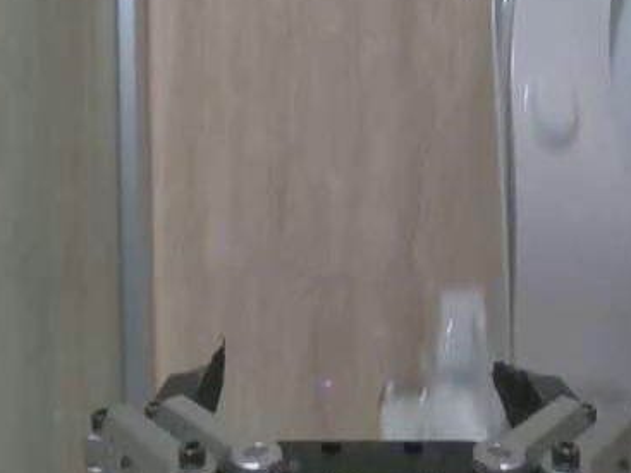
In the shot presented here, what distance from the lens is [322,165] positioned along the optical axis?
2.269ft

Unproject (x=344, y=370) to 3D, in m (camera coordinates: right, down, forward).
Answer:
(0.033, 0.118, 0.668)

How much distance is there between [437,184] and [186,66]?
1.101ft

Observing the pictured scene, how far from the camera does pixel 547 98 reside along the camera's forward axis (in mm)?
407

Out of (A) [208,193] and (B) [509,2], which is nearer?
(B) [509,2]

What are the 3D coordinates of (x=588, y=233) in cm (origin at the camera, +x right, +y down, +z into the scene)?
(19.1, -0.2, 38.4)

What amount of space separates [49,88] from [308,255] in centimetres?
40.5

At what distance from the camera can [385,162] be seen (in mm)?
687

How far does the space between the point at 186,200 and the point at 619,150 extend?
486 mm

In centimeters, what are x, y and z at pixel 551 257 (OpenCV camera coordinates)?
(16.1, 1.0, 37.9)

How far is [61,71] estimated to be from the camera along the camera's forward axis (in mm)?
773

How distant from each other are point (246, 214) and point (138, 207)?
0.421ft

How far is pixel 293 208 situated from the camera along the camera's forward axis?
2.262 ft

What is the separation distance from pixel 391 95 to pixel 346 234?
0.470ft

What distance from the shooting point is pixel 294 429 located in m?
0.668

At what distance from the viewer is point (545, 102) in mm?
406

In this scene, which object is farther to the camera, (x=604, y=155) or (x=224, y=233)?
(x=224, y=233)

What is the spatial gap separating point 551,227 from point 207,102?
1.507 feet

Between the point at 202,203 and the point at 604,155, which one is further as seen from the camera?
the point at 202,203

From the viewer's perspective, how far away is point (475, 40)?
0.692 meters

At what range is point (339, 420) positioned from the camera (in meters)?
0.664
